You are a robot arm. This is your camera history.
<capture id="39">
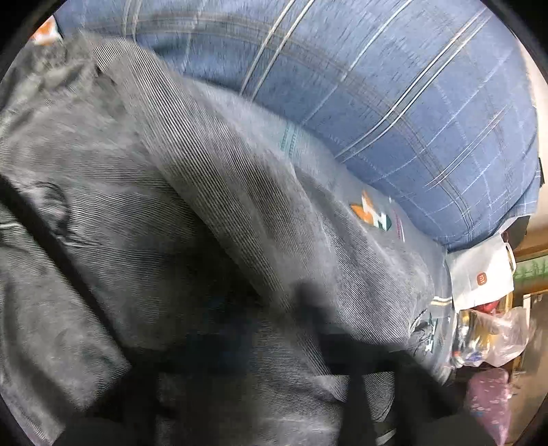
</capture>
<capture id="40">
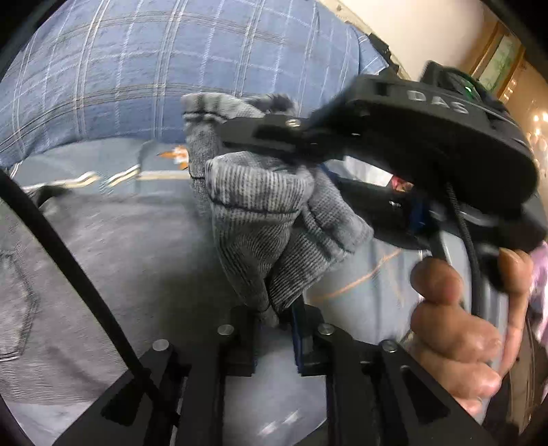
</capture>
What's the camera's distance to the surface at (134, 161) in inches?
10.4 inches from the camera.
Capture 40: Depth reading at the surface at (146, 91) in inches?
Depth: 9.9 inches.
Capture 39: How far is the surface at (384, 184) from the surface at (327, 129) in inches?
Looks like 5.7 inches.
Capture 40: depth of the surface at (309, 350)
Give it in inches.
Estimated at 2.9 inches.
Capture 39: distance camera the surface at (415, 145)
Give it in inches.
That's 8.4 inches.
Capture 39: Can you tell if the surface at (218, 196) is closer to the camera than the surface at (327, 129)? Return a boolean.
true
